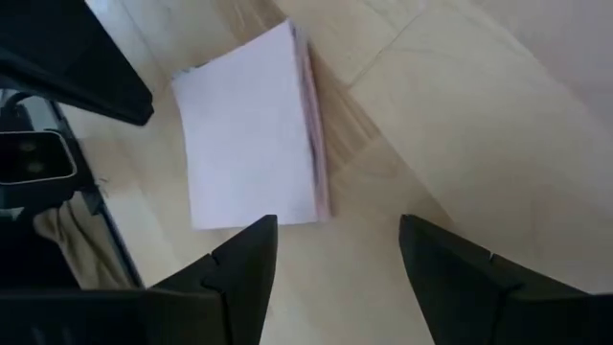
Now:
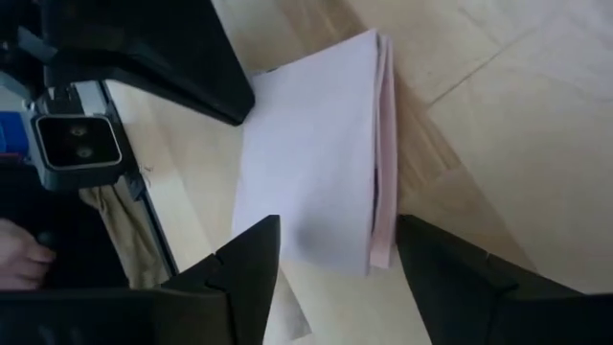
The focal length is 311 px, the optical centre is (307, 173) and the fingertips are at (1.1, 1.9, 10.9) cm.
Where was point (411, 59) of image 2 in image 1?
[329, 48]
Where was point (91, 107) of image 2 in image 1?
[41, 124]
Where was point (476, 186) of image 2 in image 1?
[395, 152]
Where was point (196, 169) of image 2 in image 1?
[153, 175]
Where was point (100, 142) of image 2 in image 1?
[51, 157]
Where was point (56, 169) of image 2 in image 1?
[6, 184]
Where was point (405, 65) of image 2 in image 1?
[325, 53]
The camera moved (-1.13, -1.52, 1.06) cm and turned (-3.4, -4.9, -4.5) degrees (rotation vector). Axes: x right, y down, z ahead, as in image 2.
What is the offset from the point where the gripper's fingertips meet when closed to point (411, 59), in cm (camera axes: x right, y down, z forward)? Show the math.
Match in image 1: (329, 48)
Lens distortion: small
With the camera's turn undone = (329, 48) rotated by (3.4, 4.9, 4.5) degrees = (368, 28)
Shift in x = 368 - 411 = -43 px
Pixels from centre = 368 - 307 = 61 px
Depth = (focal length × move right - pixels from centre × move ahead) / shift = (311 × (-1.13) - 61 × 1.06) / (-43) = (-351.43 - 64.66) / (-43) = -416.09 / (-43) = 9.7 cm
Right of the camera = (x - centre x) × depth / focal length = (411 - 307) × 9.7 / 311 = 3.2 cm
Down from the camera = (y - centre y) × depth / focal length = (59 - 173) × 9.7 / 311 = -3.6 cm
From the fingertips = (right, down, depth) - fingertips = (3.2, -3.6, 9.7) - (1.1, 1.9, 10.9) = (2.1, -5.5, -1.2) cm
Between the fingers? no
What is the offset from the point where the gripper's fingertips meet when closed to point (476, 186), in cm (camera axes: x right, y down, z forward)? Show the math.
Match in image 1: (395, 152)
Lens distortion: small
With the camera's turn undone = (395, 152) rotated by (3.4, 4.9, 4.5) degrees = (427, 141)
Shift in x = 427 - 476 = -49 px
Pixels from centre = 427 - 307 = 120 px
Depth = (focal length × move right - pixels from centre × move ahead) / shift = (311 × (-1.13) - 120 × 1.06) / (-49) = (-351.43 - 127.2) / (-49) = -478.63 / (-49) = 9.8 cm
Right of the camera = (x - centre x) × depth / focal length = (476 - 307) × 9.8 / 311 = 5.3 cm
Down from the camera = (y - centre y) × depth / focal length = (186 - 173) × 9.8 / 311 = 0.4 cm
From the fingertips = (right, down, depth) - fingertips = (5.3, 0.4, 9.8) - (1.1, 1.9, 10.9) = (4.2, -1.5, -1.1) cm
Between the fingers? maybe
